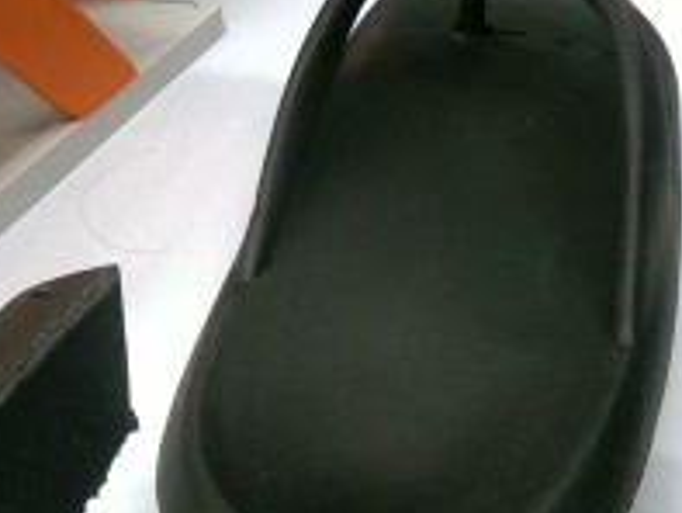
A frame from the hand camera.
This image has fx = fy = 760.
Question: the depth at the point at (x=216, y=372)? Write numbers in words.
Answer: Six inches

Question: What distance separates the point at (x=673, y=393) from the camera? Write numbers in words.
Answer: Seven inches

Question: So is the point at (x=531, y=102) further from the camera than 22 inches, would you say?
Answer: No

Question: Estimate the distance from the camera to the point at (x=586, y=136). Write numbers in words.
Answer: Nine inches

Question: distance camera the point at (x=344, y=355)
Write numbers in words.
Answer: Six inches

